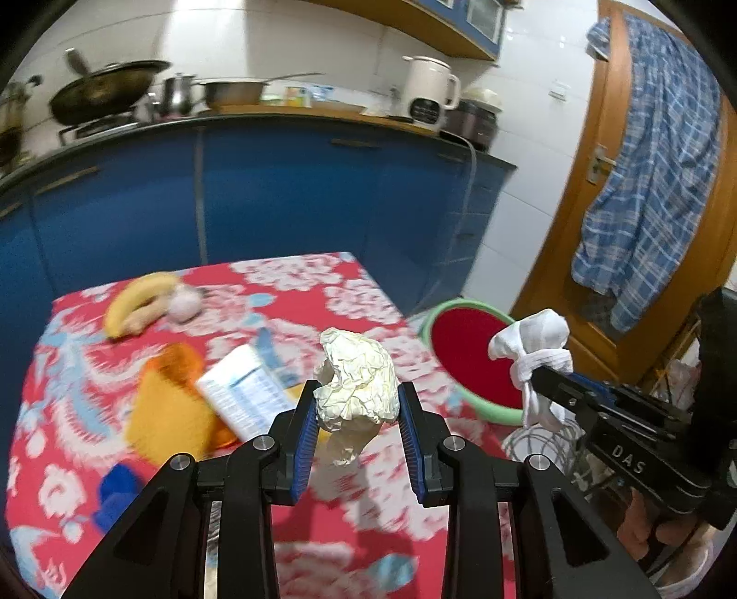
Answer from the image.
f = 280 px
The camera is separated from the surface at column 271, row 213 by 596 millimetres.
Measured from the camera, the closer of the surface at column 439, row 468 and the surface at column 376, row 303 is the surface at column 439, row 468.
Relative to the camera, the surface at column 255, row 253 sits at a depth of 633 millimetres.
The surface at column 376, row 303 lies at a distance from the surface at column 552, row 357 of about 284 millimetres.
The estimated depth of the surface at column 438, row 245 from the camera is 1083 millimetres.
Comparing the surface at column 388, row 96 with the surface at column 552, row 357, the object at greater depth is the surface at column 388, row 96.
